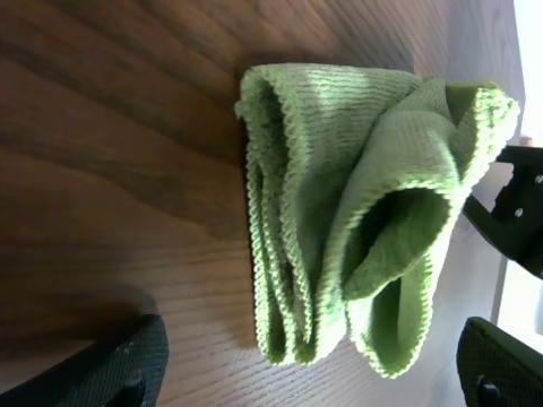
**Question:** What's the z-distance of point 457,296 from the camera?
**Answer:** 0.433 meters

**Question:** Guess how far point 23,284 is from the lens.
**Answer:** 0.077 meters

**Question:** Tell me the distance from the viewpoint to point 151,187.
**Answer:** 0.095 meters

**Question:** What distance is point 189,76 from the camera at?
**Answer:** 0.098 meters

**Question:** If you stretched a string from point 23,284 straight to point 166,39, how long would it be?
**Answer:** 0.062 meters

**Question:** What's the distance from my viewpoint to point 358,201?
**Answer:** 0.103 meters

